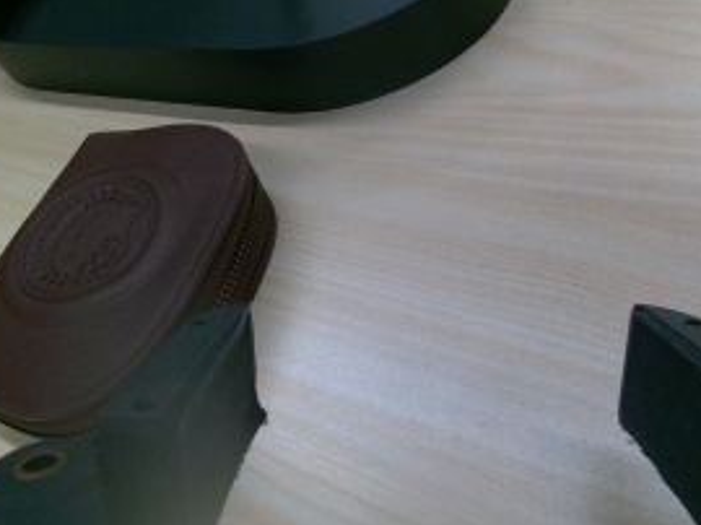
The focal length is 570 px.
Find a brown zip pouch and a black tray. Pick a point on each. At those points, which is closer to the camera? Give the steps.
Brown zip pouch: at (144, 243), depth ≈ 16.5 cm
Black tray: at (273, 50), depth ≈ 19.6 cm
Depths: 16.5 < 19.6
Closer to the camera: brown zip pouch
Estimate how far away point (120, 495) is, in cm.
6.7
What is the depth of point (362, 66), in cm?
20.1
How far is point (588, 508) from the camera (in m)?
0.13
